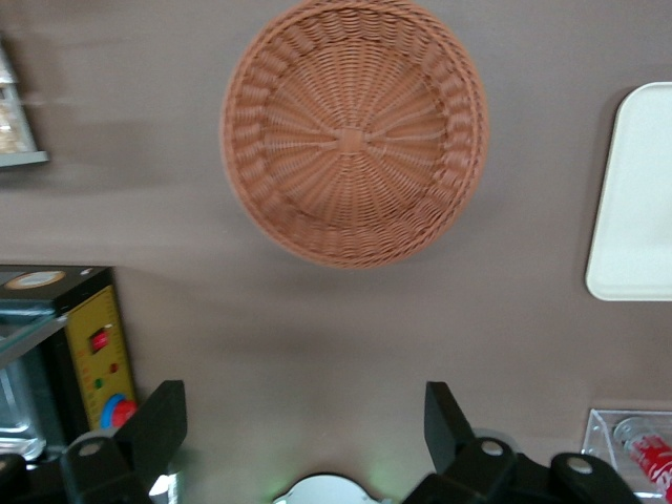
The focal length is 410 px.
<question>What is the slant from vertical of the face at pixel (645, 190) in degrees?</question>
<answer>89</answer>
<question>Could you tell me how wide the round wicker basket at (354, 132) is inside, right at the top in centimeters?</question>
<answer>27</answer>
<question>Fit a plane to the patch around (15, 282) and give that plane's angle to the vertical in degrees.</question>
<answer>2</answer>
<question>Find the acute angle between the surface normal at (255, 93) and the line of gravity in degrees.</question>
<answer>56</answer>
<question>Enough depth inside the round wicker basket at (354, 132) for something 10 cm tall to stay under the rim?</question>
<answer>no</answer>
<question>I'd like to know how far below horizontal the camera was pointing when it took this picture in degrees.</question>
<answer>71</answer>
